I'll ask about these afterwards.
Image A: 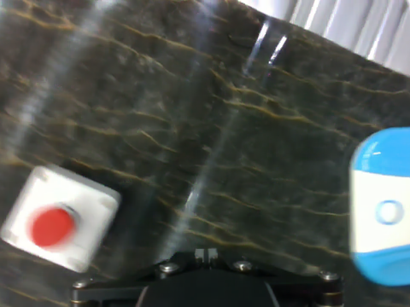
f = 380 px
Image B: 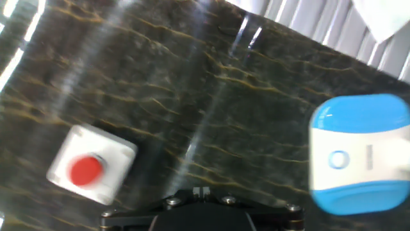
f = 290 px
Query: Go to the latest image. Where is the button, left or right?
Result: Right
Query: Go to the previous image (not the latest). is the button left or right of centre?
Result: Right
